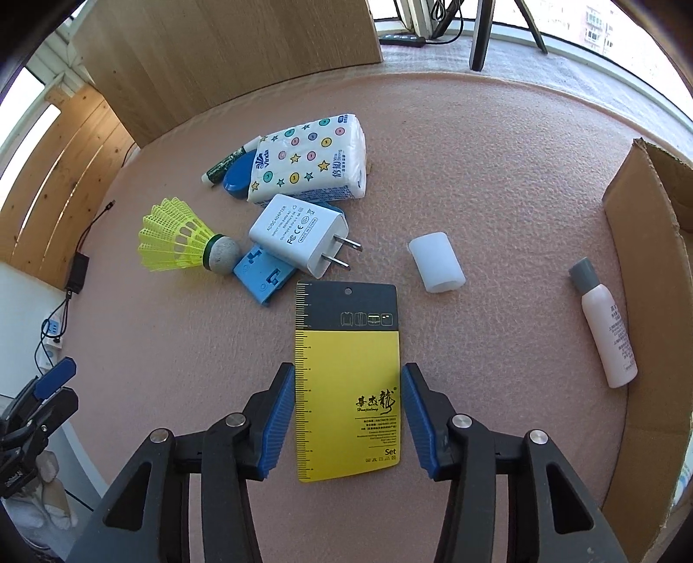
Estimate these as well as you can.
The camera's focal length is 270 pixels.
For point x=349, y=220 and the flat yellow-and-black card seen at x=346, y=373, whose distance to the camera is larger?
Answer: point x=349, y=220
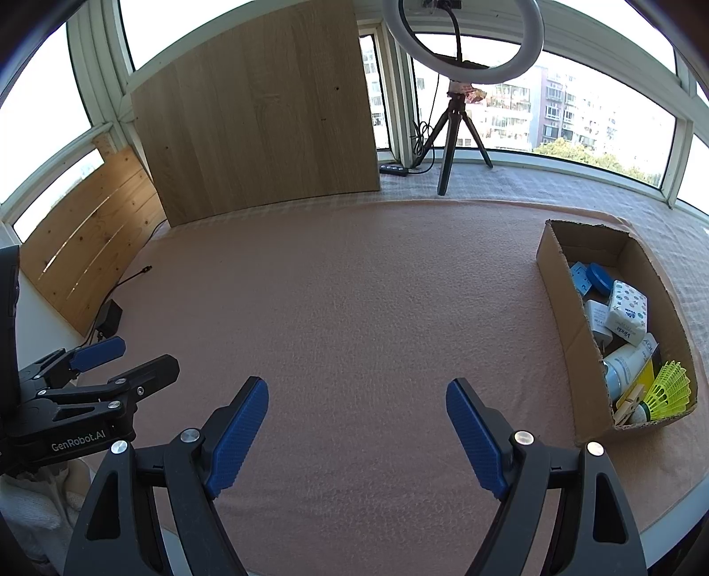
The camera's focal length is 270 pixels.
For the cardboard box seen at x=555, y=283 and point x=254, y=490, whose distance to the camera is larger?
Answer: cardboard box seen at x=555, y=283
